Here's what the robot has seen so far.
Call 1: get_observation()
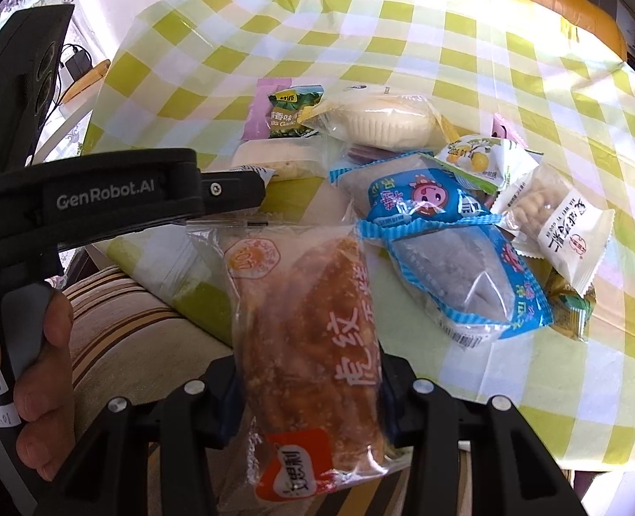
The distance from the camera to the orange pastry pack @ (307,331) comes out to 83 millimeters.
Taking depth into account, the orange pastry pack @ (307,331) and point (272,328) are 11 millimeters apart.
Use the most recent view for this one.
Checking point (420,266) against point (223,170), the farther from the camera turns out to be point (223,170).
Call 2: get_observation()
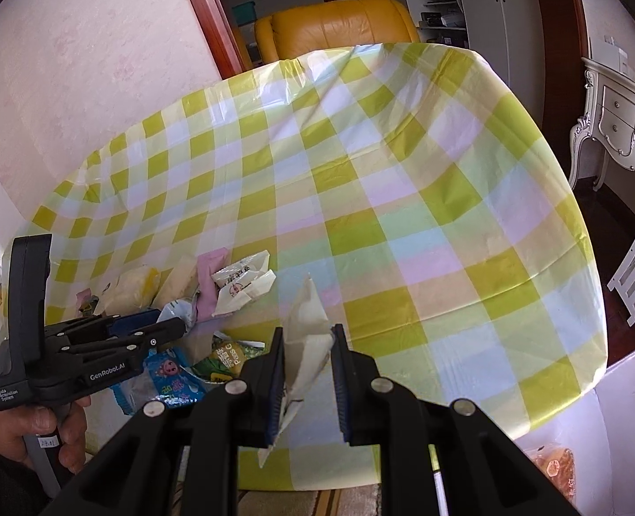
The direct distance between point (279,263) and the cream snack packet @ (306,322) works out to 169 millimeters.
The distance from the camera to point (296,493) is 132 millimeters.
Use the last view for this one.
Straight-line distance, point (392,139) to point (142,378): 388 millimeters.
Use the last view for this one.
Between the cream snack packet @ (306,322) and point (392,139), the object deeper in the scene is point (392,139).
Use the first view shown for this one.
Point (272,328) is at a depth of 85 millimeters.
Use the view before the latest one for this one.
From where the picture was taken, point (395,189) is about 128 millimeters away.
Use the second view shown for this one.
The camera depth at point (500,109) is 190 millimeters.
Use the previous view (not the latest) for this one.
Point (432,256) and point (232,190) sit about 97 millimeters from each other.
